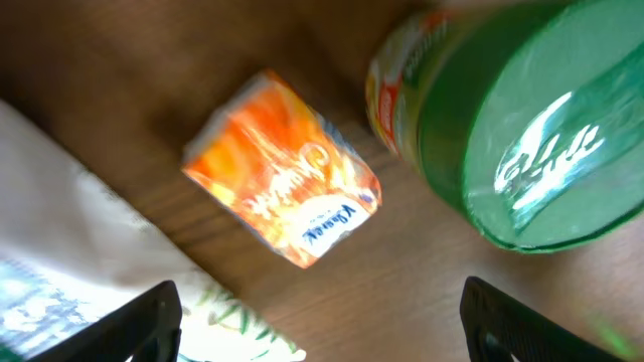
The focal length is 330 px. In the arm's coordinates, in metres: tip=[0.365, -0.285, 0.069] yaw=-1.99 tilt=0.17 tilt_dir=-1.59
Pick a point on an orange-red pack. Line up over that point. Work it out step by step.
Orange-red pack: at (272, 159)
Where the gripper would land: (303, 213)
Error right in the picture ≈ -0.012 m
Error up in the picture ≈ 0.026 m
Picture right, in the arm's axes = (cos(yaw), sin(yaw)) = (cos(-1.99), sin(-1.99)) = (-0.407, -0.913)
Picture up, in the arm's axes = (-sin(yaw), cos(yaw)) = (0.913, -0.407)
Move = error right × picture right + error up × picture up = -0.012 × (-0.407, -0.913) + 0.026 × (0.913, -0.407) = (0.029, 0.000) m
New position = tip + move = (0.365, -0.285) + (0.029, 0.000) = (0.394, -0.285) m
Distance to move = √(0.029² + 0.000²) = 0.029 m
Lined up to begin with (within 0.02 m)? 0.029 ≥ 0.02, so no
